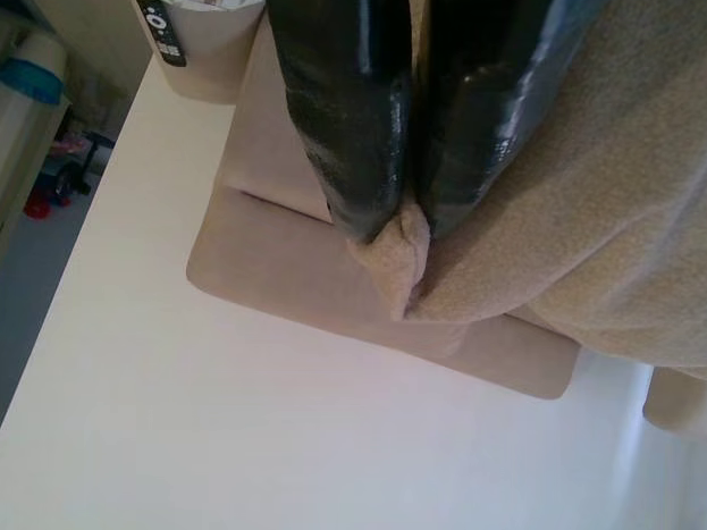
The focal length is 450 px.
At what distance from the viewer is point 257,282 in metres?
0.894

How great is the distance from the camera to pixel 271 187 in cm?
88.5

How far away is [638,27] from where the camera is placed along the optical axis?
0.072m

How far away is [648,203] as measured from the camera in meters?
0.082

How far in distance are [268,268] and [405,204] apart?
83.1cm

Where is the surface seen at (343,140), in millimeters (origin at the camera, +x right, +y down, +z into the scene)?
(-1, -17, 63)

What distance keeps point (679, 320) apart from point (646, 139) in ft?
0.208

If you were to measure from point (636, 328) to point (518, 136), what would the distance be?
0.297 ft

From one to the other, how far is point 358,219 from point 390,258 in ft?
0.041

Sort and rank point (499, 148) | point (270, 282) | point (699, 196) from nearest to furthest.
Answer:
point (499, 148), point (699, 196), point (270, 282)

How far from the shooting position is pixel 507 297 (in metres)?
0.103

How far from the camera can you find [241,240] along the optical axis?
88.6cm

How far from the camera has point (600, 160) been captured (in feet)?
0.271

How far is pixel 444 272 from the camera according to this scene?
0.341ft

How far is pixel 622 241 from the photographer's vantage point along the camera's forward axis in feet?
0.305

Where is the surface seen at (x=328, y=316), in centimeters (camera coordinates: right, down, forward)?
(-4.9, 10.5, 92.7)

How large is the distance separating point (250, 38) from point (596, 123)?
0.897m

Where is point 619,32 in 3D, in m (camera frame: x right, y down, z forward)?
(0.043, -0.038, 0.074)

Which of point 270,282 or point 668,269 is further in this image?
point 270,282

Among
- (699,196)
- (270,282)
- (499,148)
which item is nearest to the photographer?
(499,148)

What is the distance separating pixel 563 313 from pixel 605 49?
6.6 cm

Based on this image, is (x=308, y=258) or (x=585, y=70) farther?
(x=308, y=258)

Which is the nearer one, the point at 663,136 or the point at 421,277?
the point at 663,136
